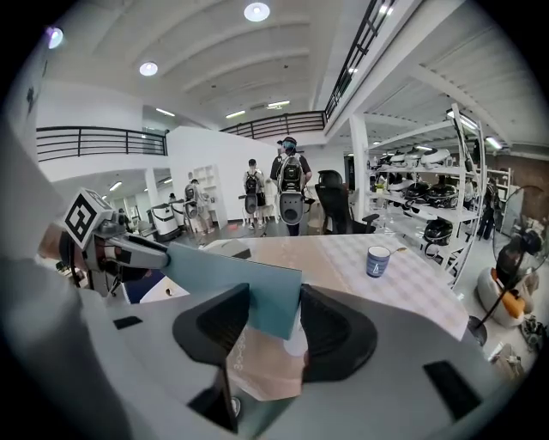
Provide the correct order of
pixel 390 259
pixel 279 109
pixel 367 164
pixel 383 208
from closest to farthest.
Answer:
1. pixel 390 259
2. pixel 367 164
3. pixel 383 208
4. pixel 279 109

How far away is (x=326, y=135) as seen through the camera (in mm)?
3957

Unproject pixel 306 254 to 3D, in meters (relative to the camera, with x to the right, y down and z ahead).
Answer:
(0.146, 0.156, 0.581)

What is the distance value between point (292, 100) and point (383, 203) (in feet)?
23.081

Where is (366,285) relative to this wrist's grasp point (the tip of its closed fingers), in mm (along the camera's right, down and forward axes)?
(305, 157, 238)

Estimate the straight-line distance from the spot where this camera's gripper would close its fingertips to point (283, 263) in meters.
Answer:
0.460

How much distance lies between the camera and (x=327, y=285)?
387 mm

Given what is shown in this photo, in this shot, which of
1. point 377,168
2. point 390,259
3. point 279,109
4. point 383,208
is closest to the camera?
point 390,259

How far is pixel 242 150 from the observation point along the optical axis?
129.44 inches

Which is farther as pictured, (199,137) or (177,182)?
(177,182)

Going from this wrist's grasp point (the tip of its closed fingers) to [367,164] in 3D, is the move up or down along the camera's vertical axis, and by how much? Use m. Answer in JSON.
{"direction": "up", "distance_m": 1.166}

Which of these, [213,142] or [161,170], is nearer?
[213,142]

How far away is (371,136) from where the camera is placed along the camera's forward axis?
363.2 centimetres

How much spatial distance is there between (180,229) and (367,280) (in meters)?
4.680

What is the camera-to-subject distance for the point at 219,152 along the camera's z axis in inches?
131.00

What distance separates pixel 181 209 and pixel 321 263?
4424 mm

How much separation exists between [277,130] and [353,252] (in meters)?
5.187

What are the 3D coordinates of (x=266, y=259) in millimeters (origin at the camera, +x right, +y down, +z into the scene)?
(-41, 178, 592)

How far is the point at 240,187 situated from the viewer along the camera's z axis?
3.632 m

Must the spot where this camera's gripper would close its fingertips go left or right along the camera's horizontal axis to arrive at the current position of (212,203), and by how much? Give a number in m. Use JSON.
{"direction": "left", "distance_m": 1.882}

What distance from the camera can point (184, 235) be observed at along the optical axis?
10.982ft

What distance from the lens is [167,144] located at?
336.4cm

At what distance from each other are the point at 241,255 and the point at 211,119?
8439mm

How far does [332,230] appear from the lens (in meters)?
1.368

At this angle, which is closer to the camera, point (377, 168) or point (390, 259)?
point (390, 259)

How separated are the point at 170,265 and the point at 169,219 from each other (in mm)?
4092

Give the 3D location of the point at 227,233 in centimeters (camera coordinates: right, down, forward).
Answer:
(-121.5, 31.1, 320.1)
